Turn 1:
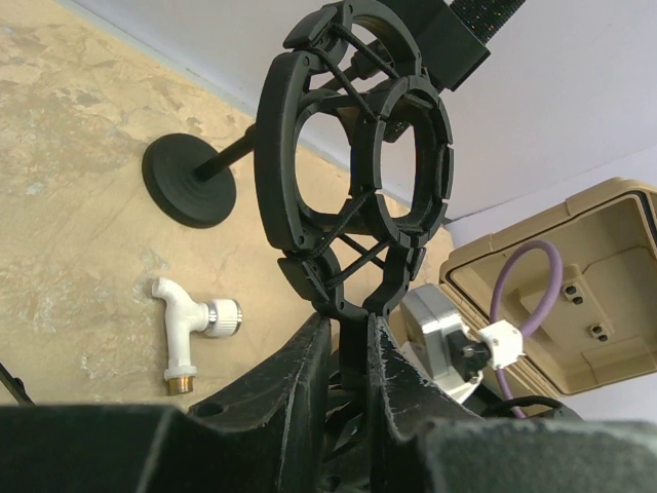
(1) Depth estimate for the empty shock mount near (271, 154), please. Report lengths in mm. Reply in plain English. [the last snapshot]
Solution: Somewhere near 110 millimetres.
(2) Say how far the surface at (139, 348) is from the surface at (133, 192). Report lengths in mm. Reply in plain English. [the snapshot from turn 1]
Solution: It comes to 154 millimetres.
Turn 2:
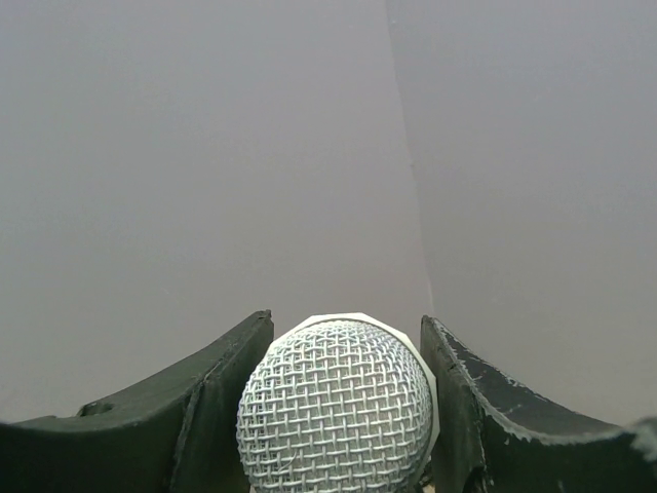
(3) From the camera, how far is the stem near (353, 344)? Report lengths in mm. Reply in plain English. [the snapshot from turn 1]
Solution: The stem near (353, 344) sits about 136 millimetres away.
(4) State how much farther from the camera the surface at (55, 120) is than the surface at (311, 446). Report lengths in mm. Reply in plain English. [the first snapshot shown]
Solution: Around 329 millimetres, I think.
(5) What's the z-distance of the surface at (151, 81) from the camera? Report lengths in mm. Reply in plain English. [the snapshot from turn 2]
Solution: 308 millimetres, roughly.
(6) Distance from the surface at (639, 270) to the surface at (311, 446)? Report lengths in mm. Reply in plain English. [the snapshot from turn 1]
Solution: Around 574 millimetres.
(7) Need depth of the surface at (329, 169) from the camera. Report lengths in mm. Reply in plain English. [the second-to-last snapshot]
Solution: I'd estimate 743 millimetres.
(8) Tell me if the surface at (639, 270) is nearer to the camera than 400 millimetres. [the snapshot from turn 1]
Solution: no
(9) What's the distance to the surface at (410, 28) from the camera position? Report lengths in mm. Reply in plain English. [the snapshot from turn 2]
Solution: Maybe 426 millimetres.
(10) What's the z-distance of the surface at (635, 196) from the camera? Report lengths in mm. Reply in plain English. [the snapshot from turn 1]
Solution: Roughly 399 millimetres.
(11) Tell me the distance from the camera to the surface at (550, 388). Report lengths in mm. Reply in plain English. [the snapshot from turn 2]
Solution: That's 565 millimetres.
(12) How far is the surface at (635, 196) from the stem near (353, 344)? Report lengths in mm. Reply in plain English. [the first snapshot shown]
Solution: About 401 millimetres, straight-line.
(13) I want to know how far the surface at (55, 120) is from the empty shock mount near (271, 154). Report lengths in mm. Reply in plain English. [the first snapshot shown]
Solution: Straight line: 401 millimetres.
